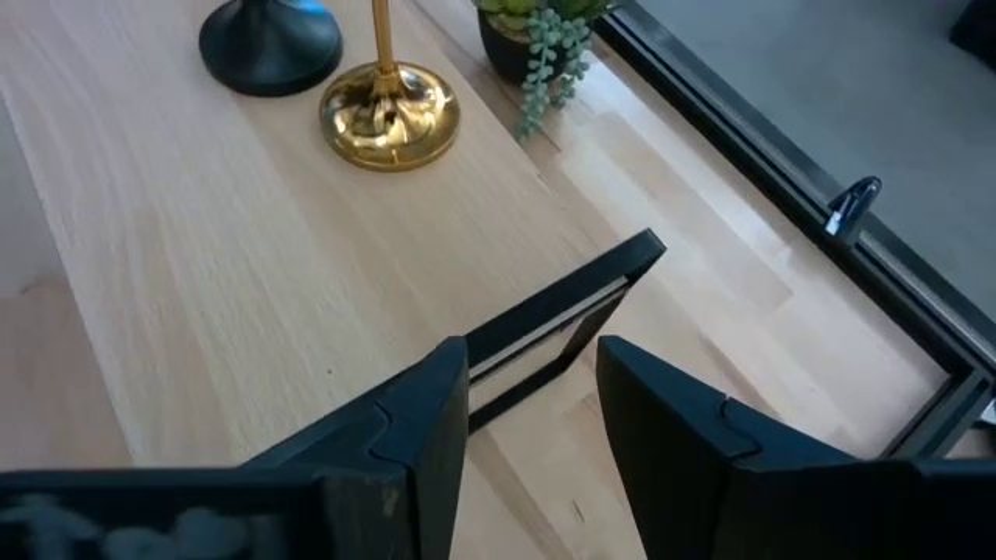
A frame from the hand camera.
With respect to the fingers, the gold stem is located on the left.
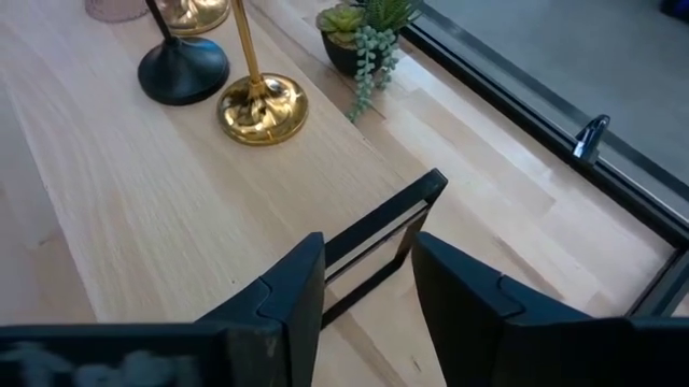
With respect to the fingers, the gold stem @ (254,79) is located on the left.
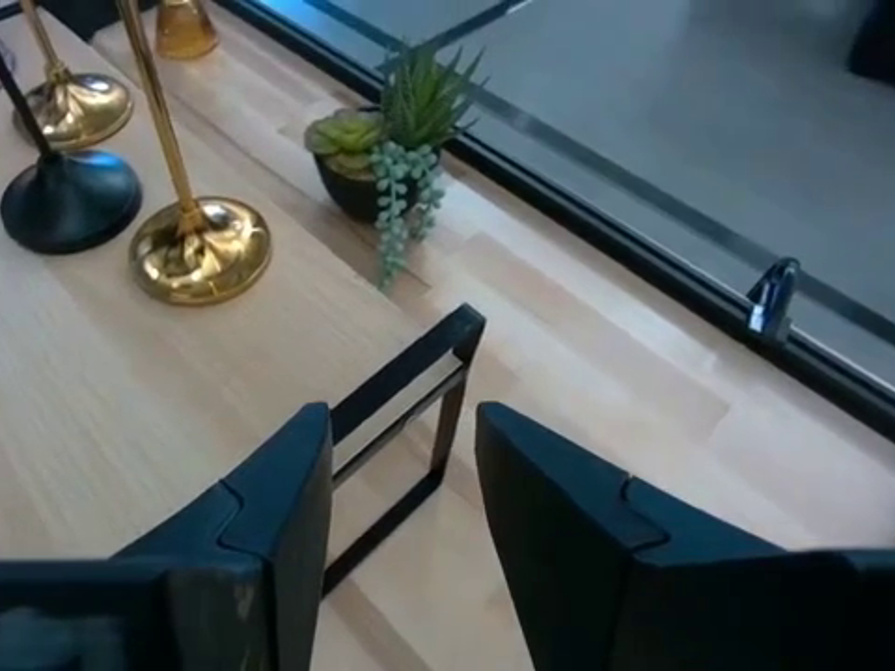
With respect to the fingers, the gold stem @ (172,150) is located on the left.
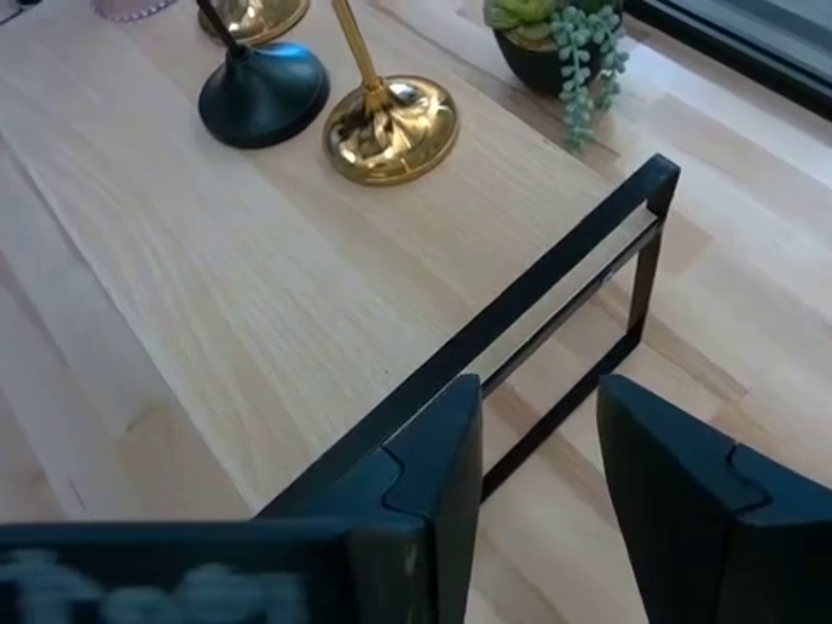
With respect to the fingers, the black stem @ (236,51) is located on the left.
